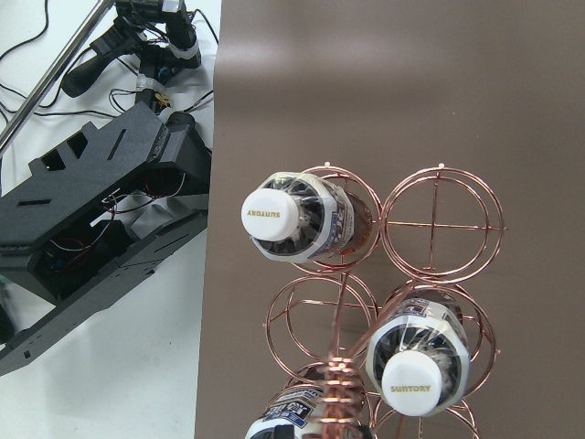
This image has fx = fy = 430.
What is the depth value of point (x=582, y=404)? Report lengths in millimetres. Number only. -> 459
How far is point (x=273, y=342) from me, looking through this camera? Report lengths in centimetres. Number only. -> 51.9
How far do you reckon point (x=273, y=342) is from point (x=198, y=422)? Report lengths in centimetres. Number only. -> 14.3
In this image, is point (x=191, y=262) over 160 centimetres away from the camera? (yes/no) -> no
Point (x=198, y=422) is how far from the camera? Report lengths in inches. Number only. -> 21.0
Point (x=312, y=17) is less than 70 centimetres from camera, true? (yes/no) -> yes
